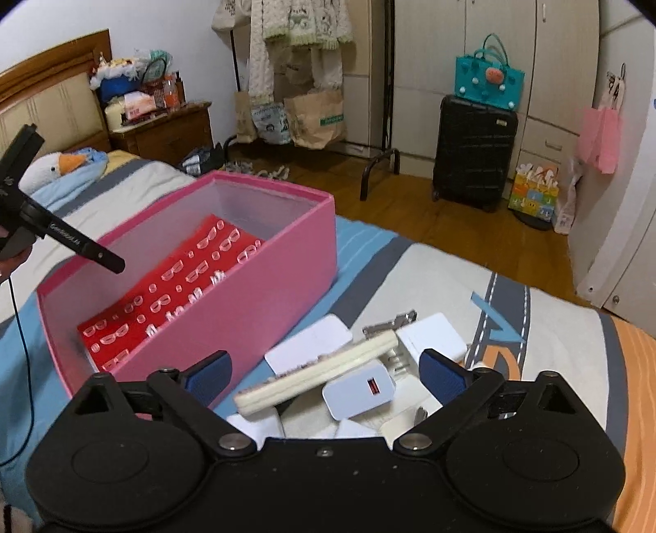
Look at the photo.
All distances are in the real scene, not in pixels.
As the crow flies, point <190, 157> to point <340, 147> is 918 millimetres.
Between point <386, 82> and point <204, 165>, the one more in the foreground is point <204, 165>.
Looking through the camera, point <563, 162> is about 1092 millimetres away.
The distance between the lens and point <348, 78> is 1425 millimetres.
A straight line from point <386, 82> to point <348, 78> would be 258 millimetres long.
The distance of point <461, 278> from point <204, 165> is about 1081 millimetres.
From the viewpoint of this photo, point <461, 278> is 360 millimetres away.
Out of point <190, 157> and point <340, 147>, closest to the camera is point <190, 157>.
